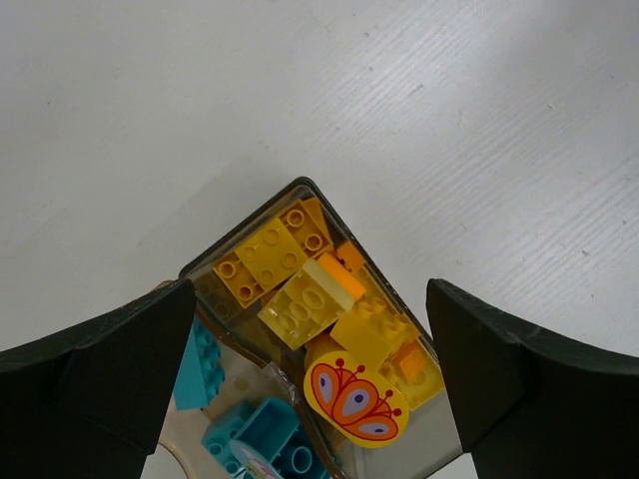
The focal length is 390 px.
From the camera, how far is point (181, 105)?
0.779 feet

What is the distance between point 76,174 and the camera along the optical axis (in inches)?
9.61

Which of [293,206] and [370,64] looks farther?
[370,64]

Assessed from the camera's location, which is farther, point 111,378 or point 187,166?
point 187,166

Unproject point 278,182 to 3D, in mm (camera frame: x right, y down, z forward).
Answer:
(-28, -39, 243)

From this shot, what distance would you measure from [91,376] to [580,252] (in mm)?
270

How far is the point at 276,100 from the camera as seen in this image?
0.236 metres

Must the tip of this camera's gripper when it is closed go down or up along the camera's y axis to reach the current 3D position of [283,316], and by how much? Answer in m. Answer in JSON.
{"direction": "down", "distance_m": 0.021}

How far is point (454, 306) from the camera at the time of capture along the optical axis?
11.8 centimetres

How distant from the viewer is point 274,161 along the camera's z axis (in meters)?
0.241

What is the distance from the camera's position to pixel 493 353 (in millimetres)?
91

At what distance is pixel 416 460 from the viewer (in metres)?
0.211

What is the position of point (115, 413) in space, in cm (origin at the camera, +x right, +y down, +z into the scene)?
(-5.1, 4.2, 9.6)

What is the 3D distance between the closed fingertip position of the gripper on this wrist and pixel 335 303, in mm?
52

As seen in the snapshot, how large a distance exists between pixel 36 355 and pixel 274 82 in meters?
0.200

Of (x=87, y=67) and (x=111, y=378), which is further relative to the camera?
(x=87, y=67)

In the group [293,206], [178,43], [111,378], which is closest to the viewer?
[111,378]

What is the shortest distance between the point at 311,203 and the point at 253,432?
13.7 cm

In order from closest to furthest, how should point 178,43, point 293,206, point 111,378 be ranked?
point 111,378 < point 293,206 < point 178,43

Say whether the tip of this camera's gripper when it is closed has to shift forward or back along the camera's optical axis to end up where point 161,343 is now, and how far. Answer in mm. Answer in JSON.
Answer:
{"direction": "back", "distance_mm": 27}

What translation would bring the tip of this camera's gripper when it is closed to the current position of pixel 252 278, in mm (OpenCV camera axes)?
(-30, 1, 51)

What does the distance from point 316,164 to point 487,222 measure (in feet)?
0.373

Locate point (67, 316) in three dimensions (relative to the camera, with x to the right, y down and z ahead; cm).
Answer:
(-17.0, 4.8, 25.7)

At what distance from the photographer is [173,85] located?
0.774 feet

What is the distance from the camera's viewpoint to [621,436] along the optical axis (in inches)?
2.22

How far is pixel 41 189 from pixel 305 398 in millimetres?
210

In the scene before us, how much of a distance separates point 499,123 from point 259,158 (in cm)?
14.8
